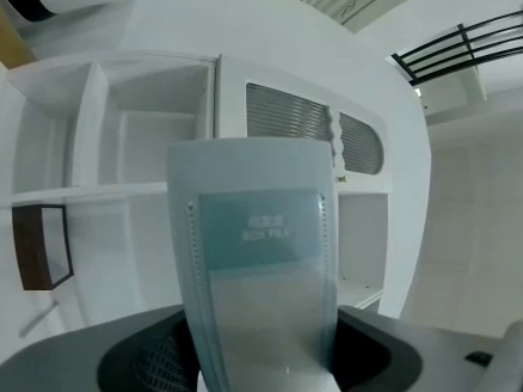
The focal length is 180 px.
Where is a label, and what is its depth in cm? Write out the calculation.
Position in the image: (263, 228)
Opposite edges: (203, 233), (319, 225)
Apparent size = √((319 − 203)² + (233 − 225)²) = 116 px
Physical size ≈ 5.2 cm
Distance = focal length × physical size / apparent size = 180 × 5.2 / 116 = 8.1 cm
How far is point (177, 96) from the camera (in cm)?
38.8
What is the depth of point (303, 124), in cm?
41.4
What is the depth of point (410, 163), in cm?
123.6
